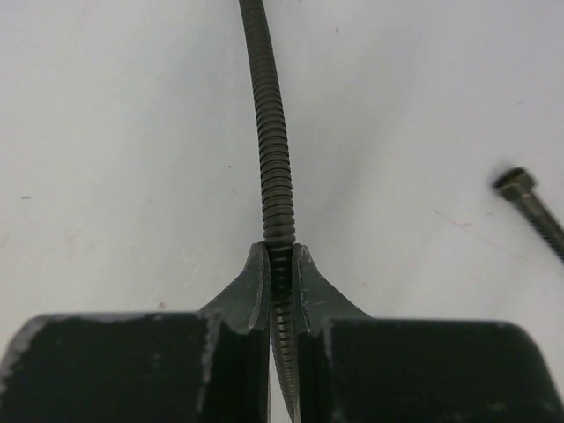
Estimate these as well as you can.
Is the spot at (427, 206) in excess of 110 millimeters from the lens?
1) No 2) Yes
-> 2
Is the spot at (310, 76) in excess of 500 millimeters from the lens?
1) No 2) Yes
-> 1
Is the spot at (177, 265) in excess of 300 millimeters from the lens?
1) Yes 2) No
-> 2
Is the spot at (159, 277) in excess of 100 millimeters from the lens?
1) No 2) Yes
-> 2
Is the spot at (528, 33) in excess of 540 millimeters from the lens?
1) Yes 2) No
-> 2
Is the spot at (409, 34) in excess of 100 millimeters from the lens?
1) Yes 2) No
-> 1
